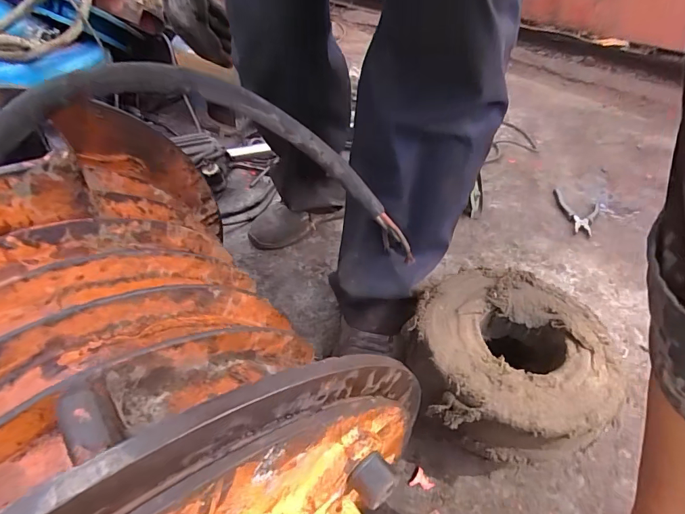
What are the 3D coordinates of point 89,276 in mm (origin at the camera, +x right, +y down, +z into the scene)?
(-162, 14, 262)

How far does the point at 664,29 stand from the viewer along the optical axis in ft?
4.447

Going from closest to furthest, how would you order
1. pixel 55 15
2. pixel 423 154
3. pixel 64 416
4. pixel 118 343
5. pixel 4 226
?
pixel 64 416 < pixel 118 343 < pixel 4 226 < pixel 423 154 < pixel 55 15

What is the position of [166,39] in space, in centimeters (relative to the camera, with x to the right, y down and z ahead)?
(-43.5, -53.3, 106.1)

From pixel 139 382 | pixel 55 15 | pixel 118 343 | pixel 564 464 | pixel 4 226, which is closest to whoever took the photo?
pixel 139 382

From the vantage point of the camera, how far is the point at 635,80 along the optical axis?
160.3 cm

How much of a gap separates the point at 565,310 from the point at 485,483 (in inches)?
9.92

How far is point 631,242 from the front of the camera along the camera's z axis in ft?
3.043

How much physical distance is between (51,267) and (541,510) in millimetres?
572

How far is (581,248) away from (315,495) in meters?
0.893

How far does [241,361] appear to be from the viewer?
0.254 metres

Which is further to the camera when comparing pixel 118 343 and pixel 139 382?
pixel 118 343

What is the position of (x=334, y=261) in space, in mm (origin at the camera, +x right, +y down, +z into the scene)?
(-16, 13, 802)

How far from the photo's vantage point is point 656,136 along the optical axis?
4.444ft

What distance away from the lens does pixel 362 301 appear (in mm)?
612

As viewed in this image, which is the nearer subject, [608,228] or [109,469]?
[109,469]

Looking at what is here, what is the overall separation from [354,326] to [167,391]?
0.404 metres

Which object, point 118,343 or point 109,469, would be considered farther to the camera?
point 118,343

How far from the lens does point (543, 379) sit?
0.451 meters

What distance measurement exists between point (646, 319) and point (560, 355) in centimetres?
40.1

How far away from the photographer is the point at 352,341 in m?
0.587

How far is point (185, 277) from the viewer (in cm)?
30.9

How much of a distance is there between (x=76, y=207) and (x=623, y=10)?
6.169 feet
